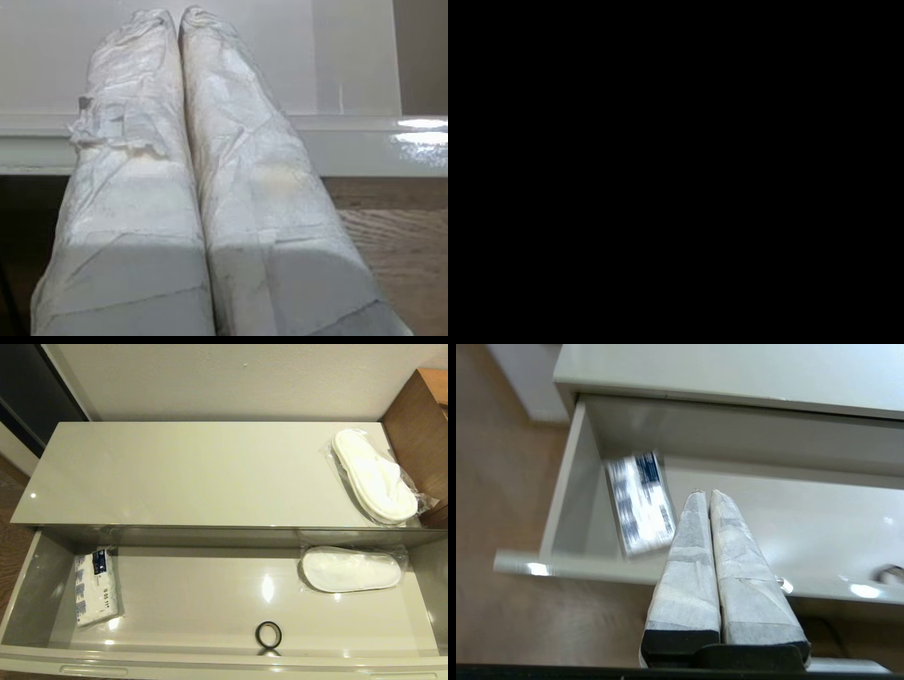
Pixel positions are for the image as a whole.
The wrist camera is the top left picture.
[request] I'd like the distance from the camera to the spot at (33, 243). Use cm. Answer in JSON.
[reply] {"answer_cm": 84.3}
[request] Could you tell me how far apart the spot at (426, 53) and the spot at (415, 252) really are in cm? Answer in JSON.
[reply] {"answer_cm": 46.6}
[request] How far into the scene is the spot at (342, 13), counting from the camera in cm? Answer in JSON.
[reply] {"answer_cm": 51.9}
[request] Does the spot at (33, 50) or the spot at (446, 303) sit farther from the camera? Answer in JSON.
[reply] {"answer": "spot at (446, 303)"}
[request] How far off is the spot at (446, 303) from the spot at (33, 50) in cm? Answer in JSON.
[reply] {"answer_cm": 60.6}
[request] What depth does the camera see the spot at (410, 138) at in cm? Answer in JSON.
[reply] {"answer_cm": 29.4}
